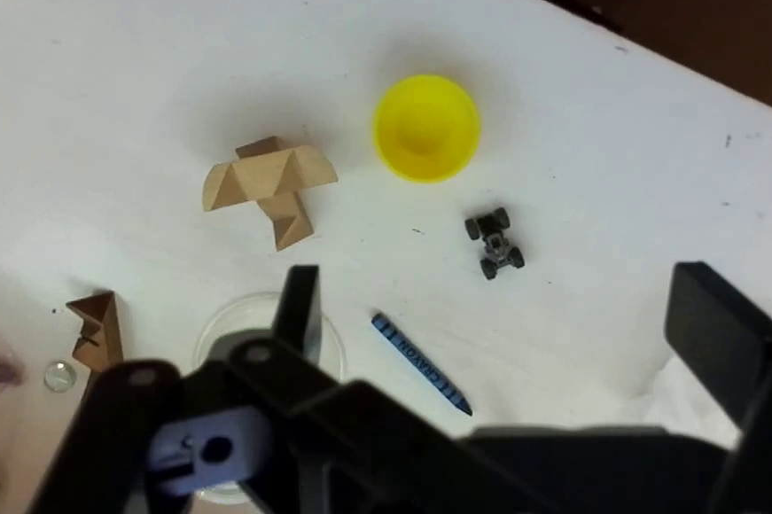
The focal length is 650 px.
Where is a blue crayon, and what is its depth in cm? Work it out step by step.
Pixel: (381, 322)
Edge pixels: (375, 316), (472, 412)
Size in pixels = √((472 − 375)² + (412 − 316)²) = 136 px
Real size ≈ 8.3 cm
Distance = focal length × real size / size in pixels = 650 × 8.3 / 136 = 39.7 cm
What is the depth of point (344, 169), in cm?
38.9
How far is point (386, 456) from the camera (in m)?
0.083
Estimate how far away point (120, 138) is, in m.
0.391
